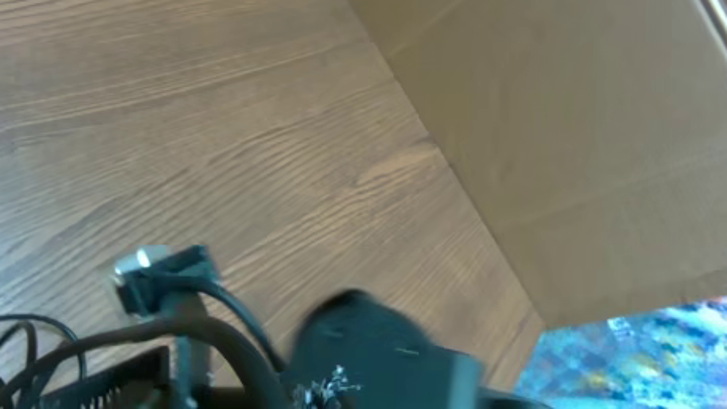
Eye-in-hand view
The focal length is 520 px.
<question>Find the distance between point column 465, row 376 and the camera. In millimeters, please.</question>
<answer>around 171 mm</answer>
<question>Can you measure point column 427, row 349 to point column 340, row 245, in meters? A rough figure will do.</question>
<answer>around 0.54 m</answer>
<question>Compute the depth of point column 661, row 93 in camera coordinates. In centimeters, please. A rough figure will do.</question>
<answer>around 77 cm</answer>
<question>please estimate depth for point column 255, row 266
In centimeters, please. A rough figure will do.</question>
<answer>around 60 cm</answer>
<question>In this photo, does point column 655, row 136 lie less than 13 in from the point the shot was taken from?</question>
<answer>no</answer>
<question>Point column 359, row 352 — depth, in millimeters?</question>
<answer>around 173 mm</answer>
